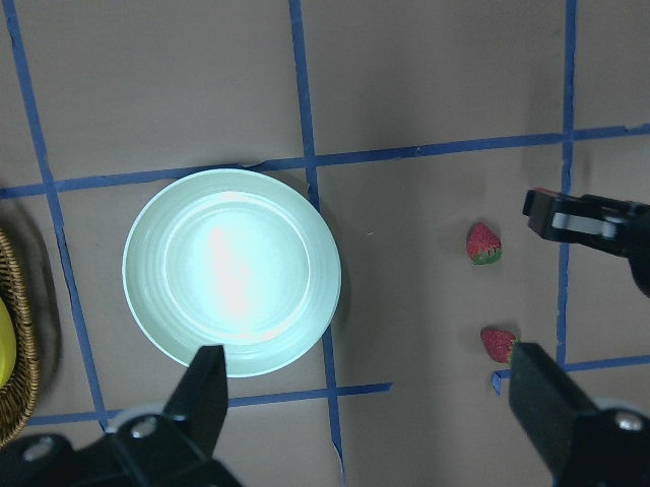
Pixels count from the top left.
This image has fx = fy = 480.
The spot at pixel (106, 460) is at a depth of 0.095 m.
From where the picture was taken, the spot at pixel (245, 25) is about 0.408 m away.
Along the camera's viewing axis, the spot at pixel (441, 258) is 0.463 m out.
The z-distance from the camera to the spot at pixel (23, 141) is 0.423 m.
Measured point to point, the spot at pixel (633, 30) and the spot at pixel (106, 460) are 0.508 m apart.
Seen from the camera, the spot at pixel (633, 30) lies at a depth of 0.420 m.
The segment joining the spot at pixel (245, 25) and the spot at pixel (23, 141) has a length of 0.224 m.
